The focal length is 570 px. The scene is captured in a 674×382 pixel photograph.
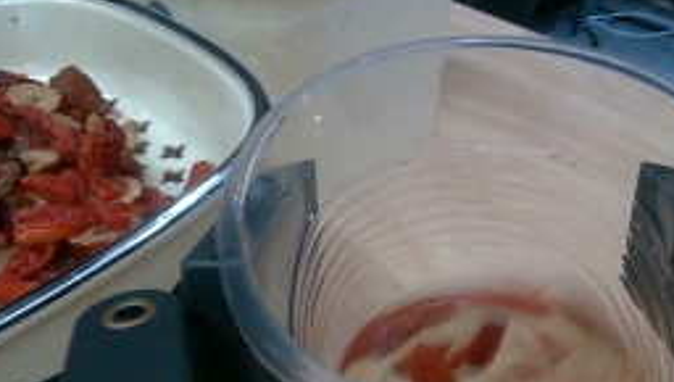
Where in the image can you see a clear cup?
(512,270)

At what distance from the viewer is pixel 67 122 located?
0.17 m

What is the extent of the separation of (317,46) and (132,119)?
72mm

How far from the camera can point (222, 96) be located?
0.16 m

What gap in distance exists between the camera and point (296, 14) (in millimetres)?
205

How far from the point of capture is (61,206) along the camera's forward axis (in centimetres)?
13.8

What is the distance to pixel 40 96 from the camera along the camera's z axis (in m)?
0.17

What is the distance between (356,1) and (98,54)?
0.306 feet

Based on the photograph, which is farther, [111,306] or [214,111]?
[214,111]

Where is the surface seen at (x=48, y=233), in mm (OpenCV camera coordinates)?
(-61, 9, 133)

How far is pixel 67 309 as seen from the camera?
0.348 ft

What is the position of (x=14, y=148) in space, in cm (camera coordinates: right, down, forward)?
(-7.6, -1.0, 14.9)

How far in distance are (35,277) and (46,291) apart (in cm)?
3.3

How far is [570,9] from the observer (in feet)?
5.61

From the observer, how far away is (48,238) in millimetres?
134

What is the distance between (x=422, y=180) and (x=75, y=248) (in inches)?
3.18

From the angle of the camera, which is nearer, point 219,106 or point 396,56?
point 396,56
